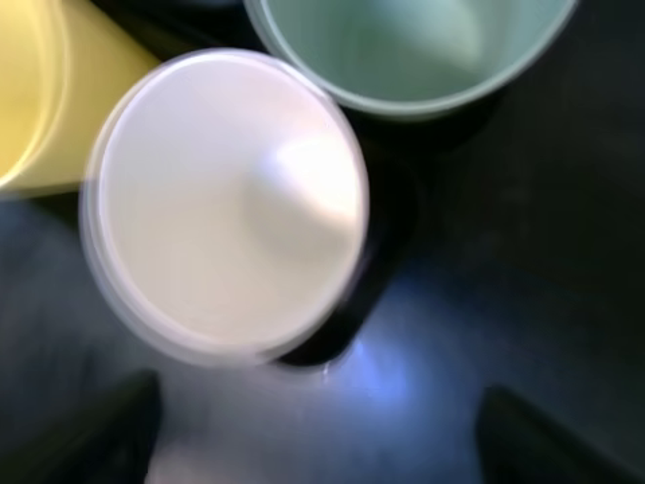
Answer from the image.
How far does the point at column 187, row 444 lie from the point of view of this shot? Depth: 22.2cm.
If I'm looking through this camera, how far away is the point at column 374, row 292? 19.5cm, roughly.
Find the distance between the point at column 526, row 207 and the camera. About 18.0cm.
I want to know how far the point at column 92, row 246 is from the camera. About 21.9cm.
From the camera, how far is the point at column 2, row 223? Approximately 22.8cm.
depth of the point at column 225, row 81 Close to 11.5cm.
What distance is the point at column 182, row 123 from the camera at? I'd say 12.0cm.
